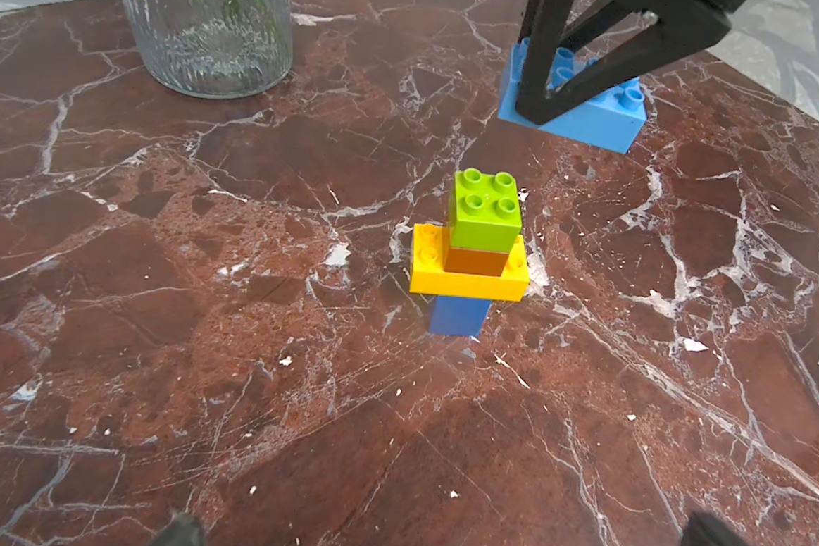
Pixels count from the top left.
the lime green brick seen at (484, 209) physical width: 0.03 m.
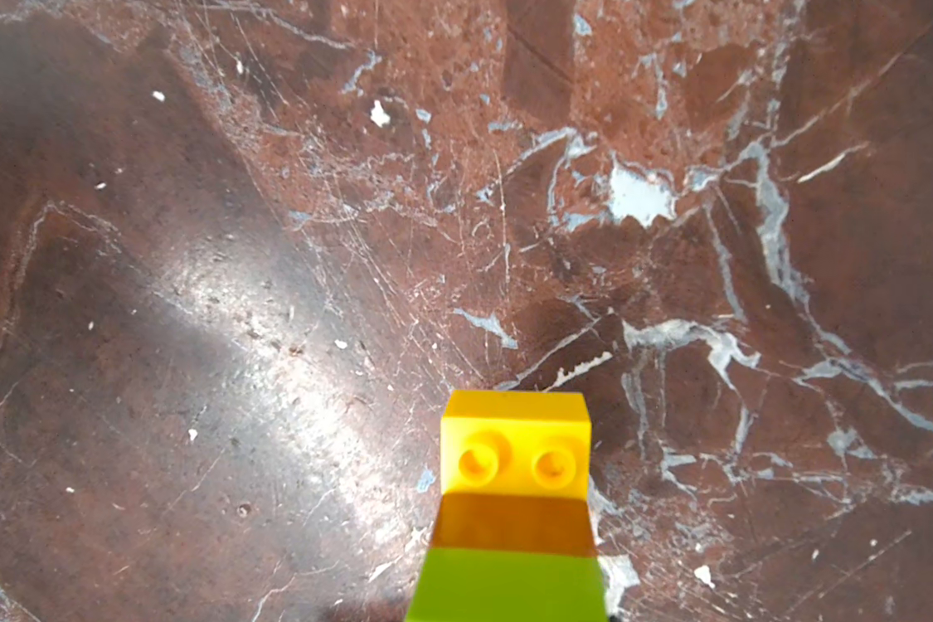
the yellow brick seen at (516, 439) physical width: 0.02 m.
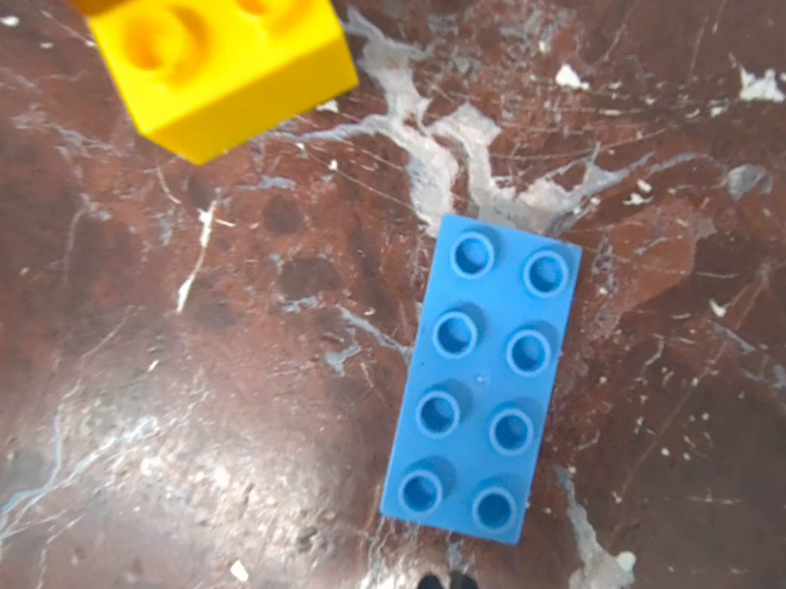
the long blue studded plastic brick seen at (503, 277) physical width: 0.03 m.
